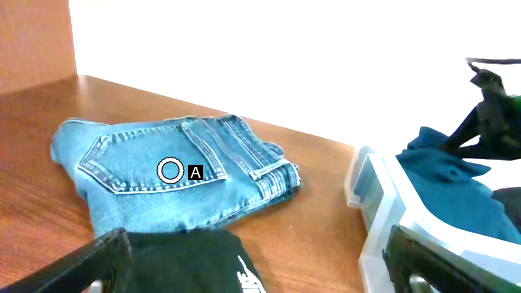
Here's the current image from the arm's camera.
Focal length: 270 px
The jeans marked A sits twenty-five centimetres from the gripper's fingertips.
